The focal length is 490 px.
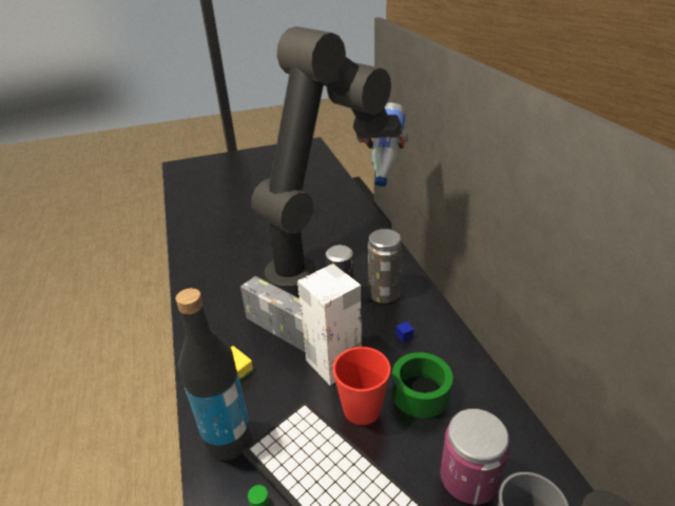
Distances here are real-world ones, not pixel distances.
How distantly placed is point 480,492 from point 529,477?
0.086 m

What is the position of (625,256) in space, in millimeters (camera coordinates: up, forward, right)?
(-6, 837, 488)

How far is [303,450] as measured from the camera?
0.759 meters

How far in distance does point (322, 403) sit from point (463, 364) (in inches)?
10.57

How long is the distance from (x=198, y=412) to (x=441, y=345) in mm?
466

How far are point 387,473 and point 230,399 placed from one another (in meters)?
0.254

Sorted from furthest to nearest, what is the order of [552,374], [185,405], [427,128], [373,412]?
[427,128], [552,374], [185,405], [373,412]

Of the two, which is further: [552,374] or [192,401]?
[552,374]

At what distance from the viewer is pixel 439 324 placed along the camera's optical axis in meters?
0.992

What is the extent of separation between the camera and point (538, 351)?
3.749 ft

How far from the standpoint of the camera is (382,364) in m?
0.799

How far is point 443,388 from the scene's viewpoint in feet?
2.633

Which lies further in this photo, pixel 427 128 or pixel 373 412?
pixel 427 128

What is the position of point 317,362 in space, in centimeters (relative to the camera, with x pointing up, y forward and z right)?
(-19.4, 88.1, -3.5)

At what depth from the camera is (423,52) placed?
4.503ft

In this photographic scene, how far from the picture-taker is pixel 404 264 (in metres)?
1.160

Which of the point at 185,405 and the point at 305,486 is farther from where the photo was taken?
the point at 185,405

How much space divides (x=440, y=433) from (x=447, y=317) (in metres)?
0.274

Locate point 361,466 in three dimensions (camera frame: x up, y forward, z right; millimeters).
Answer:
(-316, 731, 35)

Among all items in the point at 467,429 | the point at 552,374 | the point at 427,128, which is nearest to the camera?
the point at 467,429

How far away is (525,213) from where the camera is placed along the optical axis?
42.48 inches

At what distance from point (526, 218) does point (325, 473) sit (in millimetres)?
685

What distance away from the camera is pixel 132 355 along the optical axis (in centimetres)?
223.4
